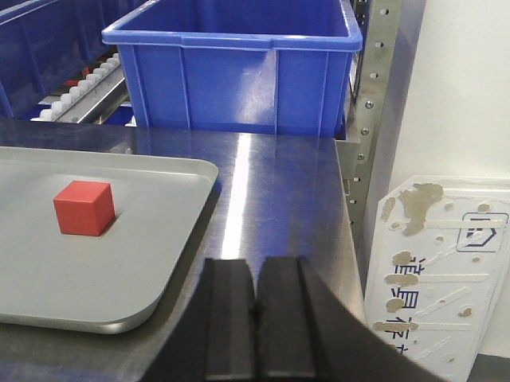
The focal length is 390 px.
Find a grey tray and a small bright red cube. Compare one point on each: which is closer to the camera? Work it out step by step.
Grey tray: pixel (101, 284), depth ≈ 29.4 cm
Small bright red cube: pixel (84, 204), depth ≈ 32.8 cm
Compare the depths: 29.4 < 32.8
Answer: grey tray
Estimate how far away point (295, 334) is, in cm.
8.3
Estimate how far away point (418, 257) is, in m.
0.87
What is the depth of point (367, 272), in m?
0.90
